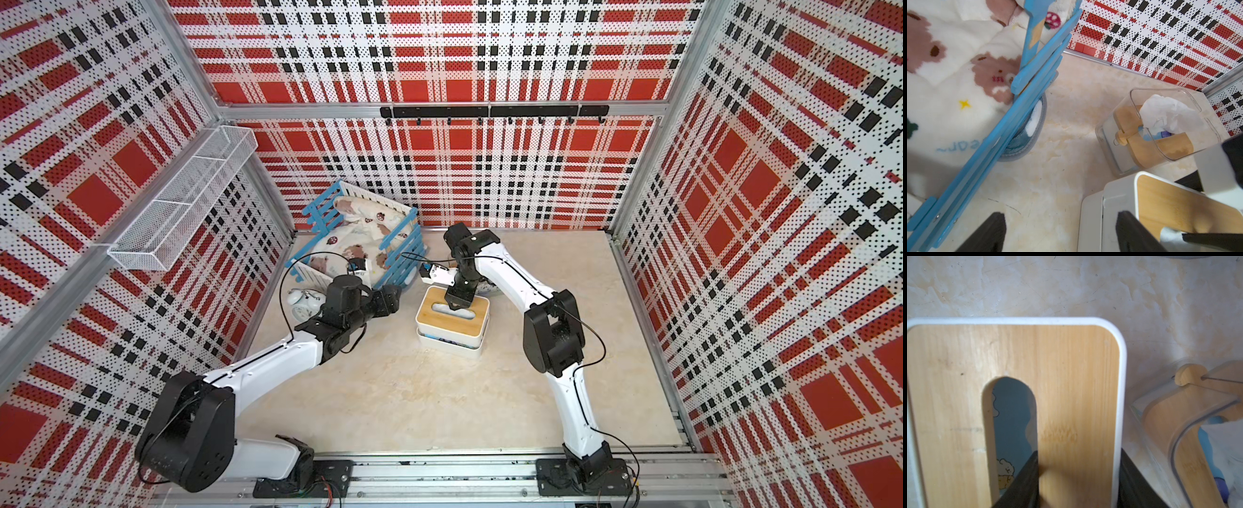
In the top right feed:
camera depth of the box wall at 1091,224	215 mm
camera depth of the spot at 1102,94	413 mm
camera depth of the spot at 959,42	178 mm
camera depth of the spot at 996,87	173 mm
